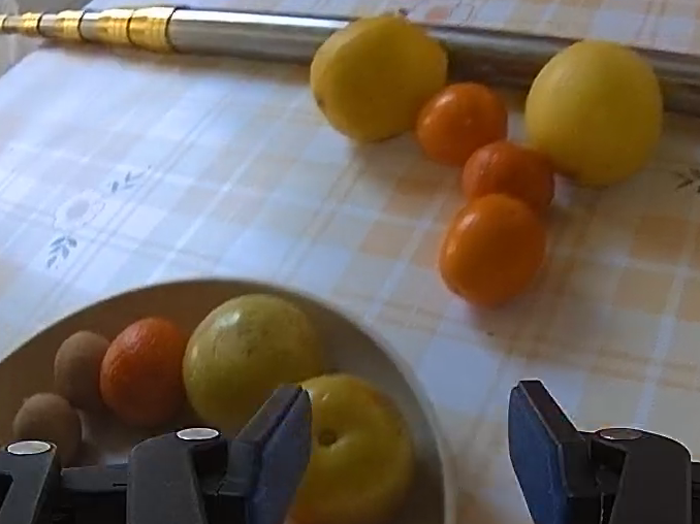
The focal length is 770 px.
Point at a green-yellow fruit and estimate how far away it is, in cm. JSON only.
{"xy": [252, 347], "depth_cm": 22.9}
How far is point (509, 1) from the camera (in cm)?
44.5
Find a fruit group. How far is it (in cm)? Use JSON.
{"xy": [597, 100], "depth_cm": 28.4}
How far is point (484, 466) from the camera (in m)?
0.233
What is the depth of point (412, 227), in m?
0.318
